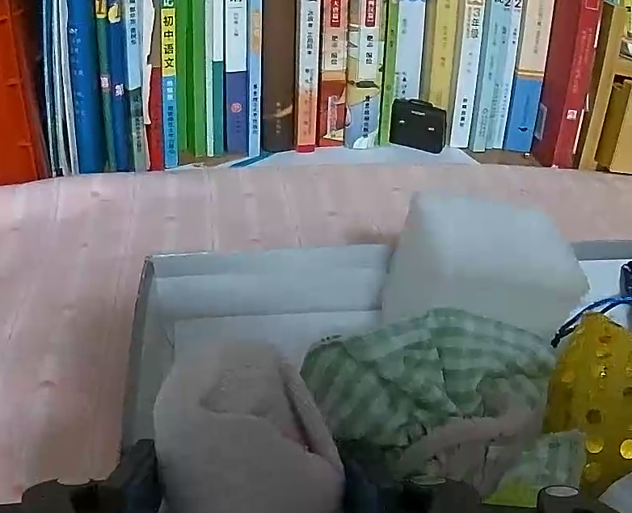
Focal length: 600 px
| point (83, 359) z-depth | 22 centimetres |
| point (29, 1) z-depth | 29 centimetres |
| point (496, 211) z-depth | 21 centimetres |
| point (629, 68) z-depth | 37 centimetres |
